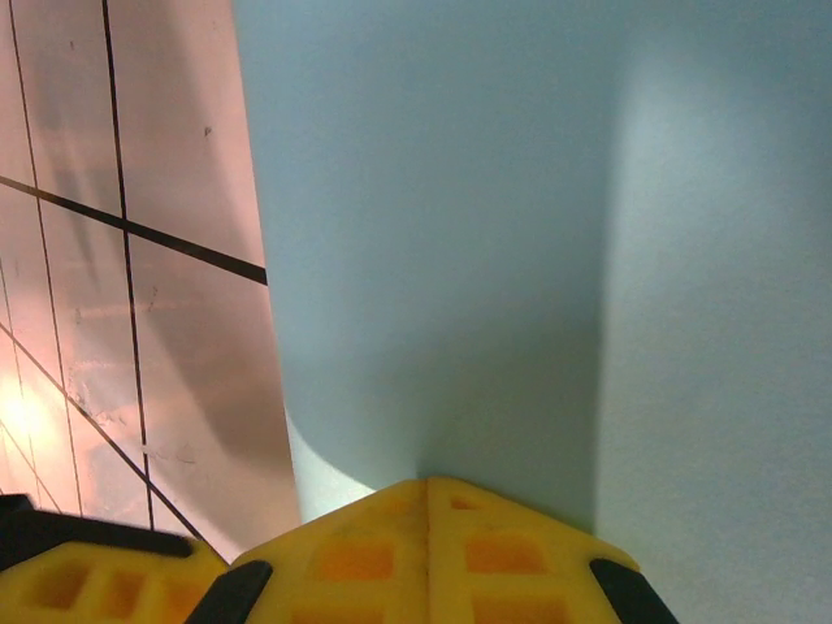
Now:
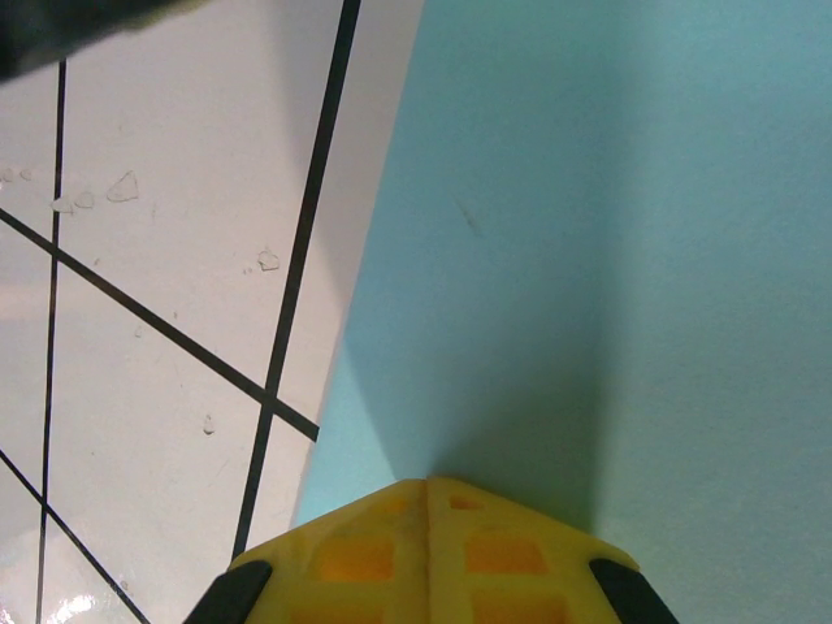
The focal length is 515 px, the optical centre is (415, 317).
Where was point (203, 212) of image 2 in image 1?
[238, 490]
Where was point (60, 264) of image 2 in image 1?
[152, 492]
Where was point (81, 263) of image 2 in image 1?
[165, 496]
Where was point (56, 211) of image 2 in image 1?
[145, 453]
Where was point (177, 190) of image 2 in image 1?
[219, 467]
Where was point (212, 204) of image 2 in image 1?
[243, 486]
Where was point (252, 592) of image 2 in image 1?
on the gripper
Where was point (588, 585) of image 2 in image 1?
on the gripper
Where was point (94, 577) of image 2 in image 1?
out of view
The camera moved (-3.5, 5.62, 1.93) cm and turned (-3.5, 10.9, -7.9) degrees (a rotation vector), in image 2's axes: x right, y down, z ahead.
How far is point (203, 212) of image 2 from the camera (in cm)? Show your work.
Match in image 1: (238, 490)
Lens distortion: small
With the camera's turn undone = (238, 490) rotated by (3.5, -10.9, 7.9) degrees = (101, 435)
Disparity in y = 435 - 212 = 223 px
Pixels from centre = 435 - 317 = 118 px
Depth = (focal length * move down - pixels from centre * move ahead) / disparity = (515 * 5.62 - 118 * 1.93) / 223 = (2894.3 - 227.74) / 223 = 2666.56 / 223 = 12.0 cm
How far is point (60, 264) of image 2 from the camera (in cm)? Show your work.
Match in image 1: (152, 492)
Lens distortion: small
With the camera's turn undone = (152, 492) rotated by (3.5, -10.9, 7.9) degrees = (-3, 429)
Disparity in y = 429 - 264 = 165 px
Pixels from centre = 429 - 317 = 112 px
Depth = (focal length * move down - pixels from centre * move ahead) / disparity = (515 * 5.62 - 112 * 1.93) / 165 = (2894.3 - 216.16) / 165 = 2678.14 / 165 = 16.2 cm
